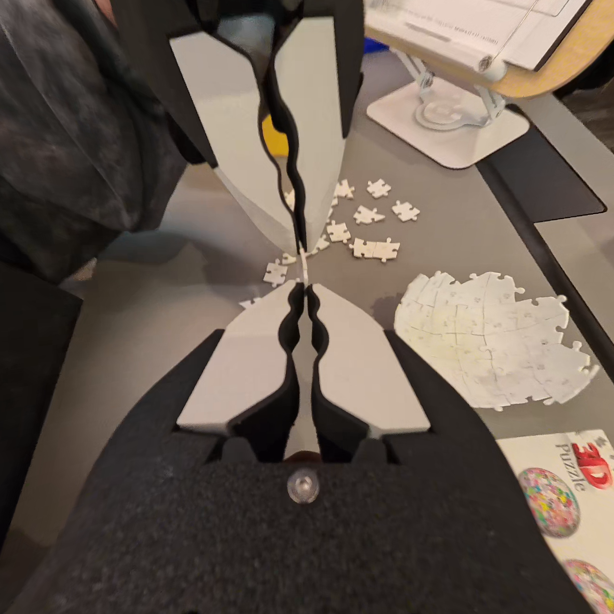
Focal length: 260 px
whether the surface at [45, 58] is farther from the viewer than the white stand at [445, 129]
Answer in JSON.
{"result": false}
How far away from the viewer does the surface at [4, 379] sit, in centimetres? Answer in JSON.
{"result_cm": 26.5}
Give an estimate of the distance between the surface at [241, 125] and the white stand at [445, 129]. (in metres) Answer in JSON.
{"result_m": 0.455}
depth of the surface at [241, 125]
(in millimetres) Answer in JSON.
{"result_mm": 106}
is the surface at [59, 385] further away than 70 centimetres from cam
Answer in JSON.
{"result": false}
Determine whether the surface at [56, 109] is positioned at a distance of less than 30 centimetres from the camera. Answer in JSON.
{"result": true}
